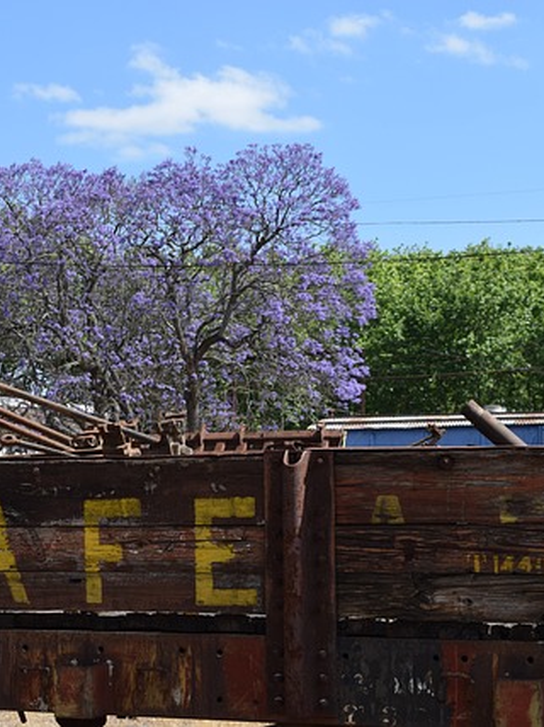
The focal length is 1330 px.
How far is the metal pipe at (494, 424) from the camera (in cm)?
491.0
